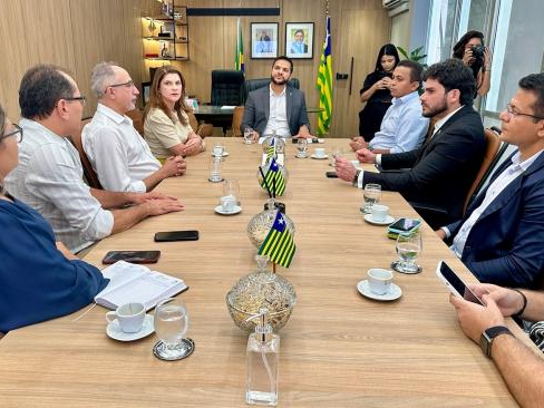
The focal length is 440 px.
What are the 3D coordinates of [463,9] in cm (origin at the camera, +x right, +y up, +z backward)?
(230, 234, -539)

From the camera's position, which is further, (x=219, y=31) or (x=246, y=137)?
(x=219, y=31)

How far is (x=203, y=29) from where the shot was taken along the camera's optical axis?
8.43 m

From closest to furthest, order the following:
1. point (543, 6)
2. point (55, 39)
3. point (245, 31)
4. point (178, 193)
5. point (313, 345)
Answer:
1. point (313, 345)
2. point (178, 193)
3. point (543, 6)
4. point (55, 39)
5. point (245, 31)

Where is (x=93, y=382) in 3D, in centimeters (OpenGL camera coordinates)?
(-37, -37, -89)

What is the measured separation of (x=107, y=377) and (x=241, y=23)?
27.4 ft

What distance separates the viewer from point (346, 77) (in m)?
8.59

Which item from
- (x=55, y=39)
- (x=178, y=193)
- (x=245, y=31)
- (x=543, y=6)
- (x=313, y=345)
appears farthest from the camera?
(x=245, y=31)

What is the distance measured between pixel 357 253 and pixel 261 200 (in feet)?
2.40

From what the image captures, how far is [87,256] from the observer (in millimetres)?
1509

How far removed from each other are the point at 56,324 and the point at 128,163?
192 cm

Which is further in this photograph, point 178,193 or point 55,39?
point 55,39

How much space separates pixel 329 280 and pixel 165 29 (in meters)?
7.87

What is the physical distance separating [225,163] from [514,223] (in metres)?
1.87

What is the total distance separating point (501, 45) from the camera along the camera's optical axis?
4359 mm

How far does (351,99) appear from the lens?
28.6 feet

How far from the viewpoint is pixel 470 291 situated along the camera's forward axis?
117cm

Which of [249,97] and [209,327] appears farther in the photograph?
[249,97]

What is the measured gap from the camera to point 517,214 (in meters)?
1.71

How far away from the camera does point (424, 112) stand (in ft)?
9.33

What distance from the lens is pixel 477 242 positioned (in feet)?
6.06

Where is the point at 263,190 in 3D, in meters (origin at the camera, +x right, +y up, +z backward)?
(-0.05, 0.07, -2.34)

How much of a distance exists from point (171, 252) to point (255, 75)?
7590 mm
